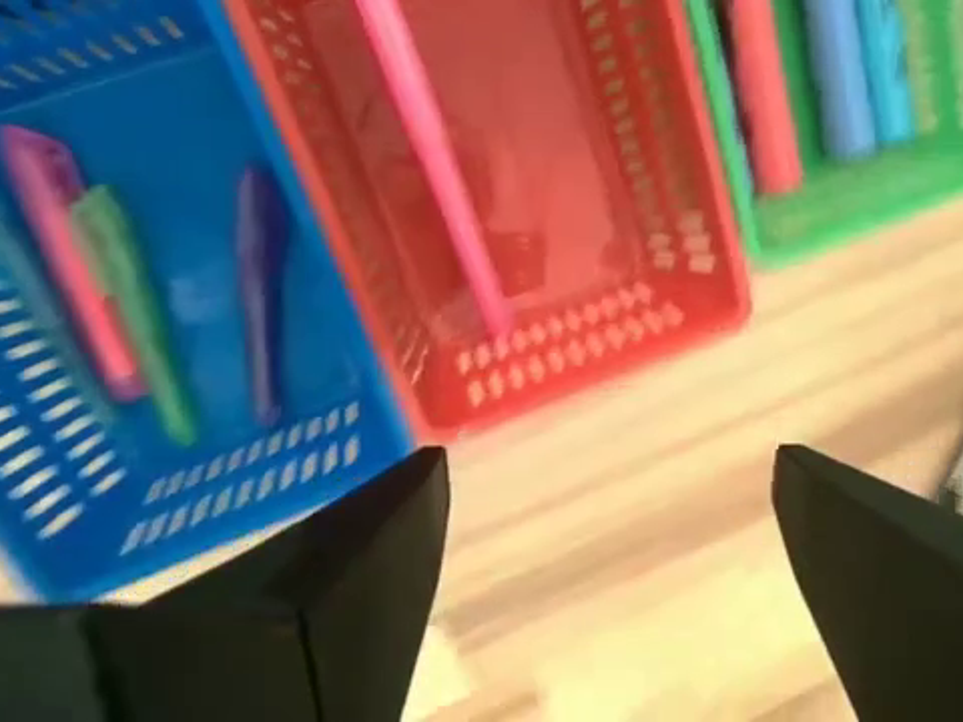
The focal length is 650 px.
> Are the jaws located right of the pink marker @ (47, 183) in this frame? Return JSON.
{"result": true}
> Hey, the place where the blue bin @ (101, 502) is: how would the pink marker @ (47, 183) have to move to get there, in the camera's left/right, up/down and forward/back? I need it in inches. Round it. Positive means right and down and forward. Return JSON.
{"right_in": 0, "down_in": 4, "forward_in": 1}
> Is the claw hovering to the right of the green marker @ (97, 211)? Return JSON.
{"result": true}
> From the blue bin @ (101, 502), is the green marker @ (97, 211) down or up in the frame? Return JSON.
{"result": "up"}
